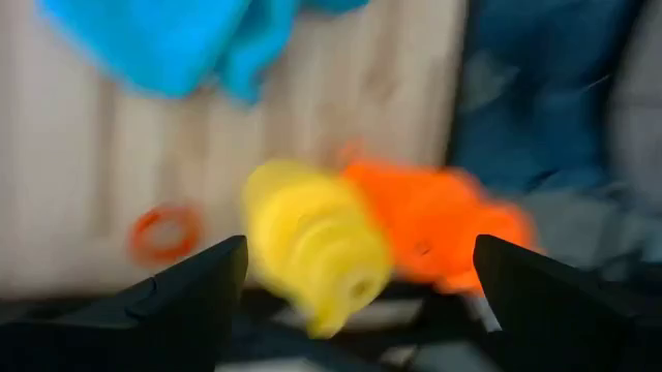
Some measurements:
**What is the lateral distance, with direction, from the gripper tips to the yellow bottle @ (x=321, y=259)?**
left: 1.5 cm

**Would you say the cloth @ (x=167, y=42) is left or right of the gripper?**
left

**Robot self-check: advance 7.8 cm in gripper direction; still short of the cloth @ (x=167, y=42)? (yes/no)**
yes

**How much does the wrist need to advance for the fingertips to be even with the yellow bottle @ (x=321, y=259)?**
2.5 cm

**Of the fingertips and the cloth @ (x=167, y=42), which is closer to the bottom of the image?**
the fingertips

